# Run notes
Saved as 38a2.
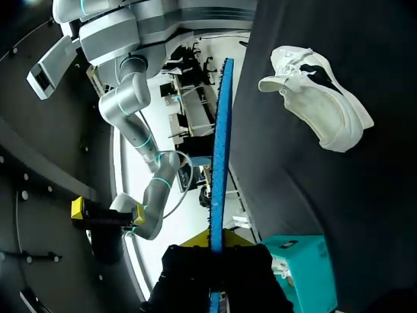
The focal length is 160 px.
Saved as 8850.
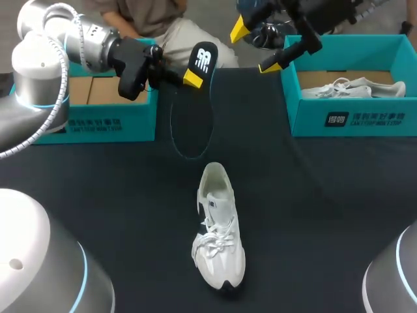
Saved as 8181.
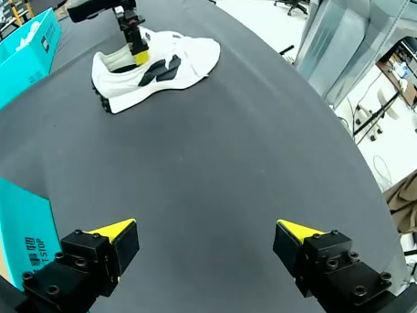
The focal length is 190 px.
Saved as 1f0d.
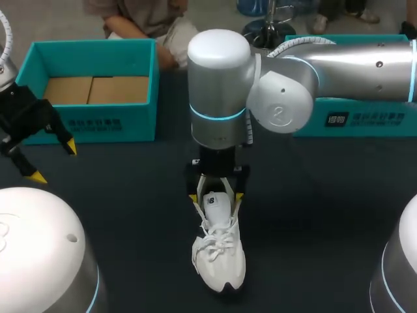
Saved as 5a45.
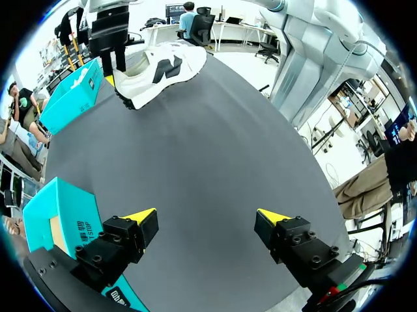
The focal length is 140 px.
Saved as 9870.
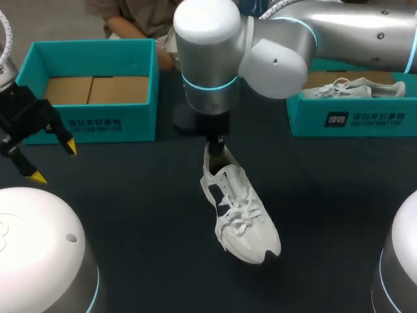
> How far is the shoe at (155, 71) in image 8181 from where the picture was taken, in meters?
0.332
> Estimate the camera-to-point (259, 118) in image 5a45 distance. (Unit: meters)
0.411
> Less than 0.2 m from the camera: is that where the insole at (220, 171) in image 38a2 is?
yes
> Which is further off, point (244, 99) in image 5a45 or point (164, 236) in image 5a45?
point (244, 99) in image 5a45
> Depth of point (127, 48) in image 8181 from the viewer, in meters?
0.316
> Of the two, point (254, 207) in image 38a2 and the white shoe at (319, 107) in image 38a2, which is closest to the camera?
white shoe at (319, 107) in image 38a2
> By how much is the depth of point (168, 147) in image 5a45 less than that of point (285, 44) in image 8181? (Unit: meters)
1.433
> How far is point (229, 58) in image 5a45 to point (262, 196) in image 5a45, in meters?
2.847
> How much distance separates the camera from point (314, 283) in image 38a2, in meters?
0.263
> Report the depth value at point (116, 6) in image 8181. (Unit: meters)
0.187
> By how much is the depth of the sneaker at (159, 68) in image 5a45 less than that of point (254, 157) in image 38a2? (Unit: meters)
0.441
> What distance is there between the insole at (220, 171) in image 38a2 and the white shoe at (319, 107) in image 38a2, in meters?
0.251
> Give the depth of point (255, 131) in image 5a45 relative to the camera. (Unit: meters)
0.385
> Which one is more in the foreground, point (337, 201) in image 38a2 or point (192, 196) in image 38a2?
point (337, 201) in image 38a2
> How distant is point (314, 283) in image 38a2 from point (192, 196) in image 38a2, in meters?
3.085
